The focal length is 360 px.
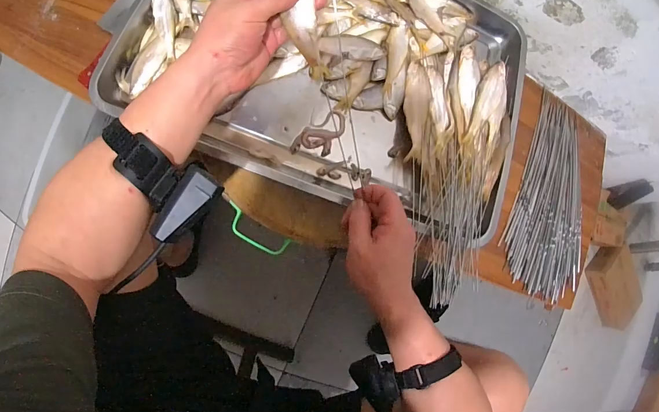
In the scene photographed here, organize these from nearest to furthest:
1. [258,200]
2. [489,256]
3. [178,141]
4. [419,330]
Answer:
1. [178,141]
2. [419,330]
3. [258,200]
4. [489,256]

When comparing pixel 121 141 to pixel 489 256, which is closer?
pixel 121 141

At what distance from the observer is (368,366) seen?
0.38 metres

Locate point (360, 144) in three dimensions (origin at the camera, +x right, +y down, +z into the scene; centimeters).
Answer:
(4.2, -8.4, 48.3)

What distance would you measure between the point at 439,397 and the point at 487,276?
323 millimetres

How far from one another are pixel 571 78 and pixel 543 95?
7.7 cm

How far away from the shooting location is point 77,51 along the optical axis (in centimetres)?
46.4

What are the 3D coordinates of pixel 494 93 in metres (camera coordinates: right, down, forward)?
(0.225, -0.148, 0.429)

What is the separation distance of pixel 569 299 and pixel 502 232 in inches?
10.24

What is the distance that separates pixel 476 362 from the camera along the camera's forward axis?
40.2cm

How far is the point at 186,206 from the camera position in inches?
10.80

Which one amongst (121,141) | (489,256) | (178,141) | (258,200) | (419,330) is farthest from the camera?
(489,256)

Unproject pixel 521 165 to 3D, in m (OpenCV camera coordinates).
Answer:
(0.372, -0.068, 0.615)

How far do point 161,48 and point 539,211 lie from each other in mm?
706

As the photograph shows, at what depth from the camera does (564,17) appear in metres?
0.44

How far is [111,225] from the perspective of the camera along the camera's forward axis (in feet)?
0.81

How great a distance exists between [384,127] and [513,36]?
290mm

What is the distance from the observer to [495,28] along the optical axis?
526 millimetres

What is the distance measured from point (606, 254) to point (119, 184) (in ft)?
4.65

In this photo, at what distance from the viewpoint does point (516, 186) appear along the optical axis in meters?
0.61

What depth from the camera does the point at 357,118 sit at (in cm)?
48.2

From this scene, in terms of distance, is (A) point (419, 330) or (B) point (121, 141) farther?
(A) point (419, 330)
